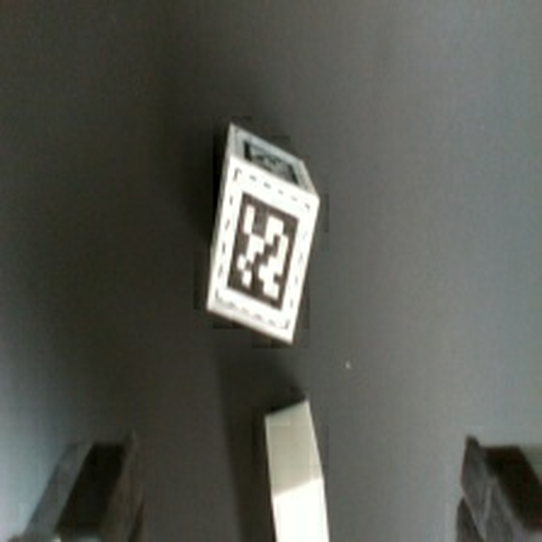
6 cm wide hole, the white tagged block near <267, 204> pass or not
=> Yes
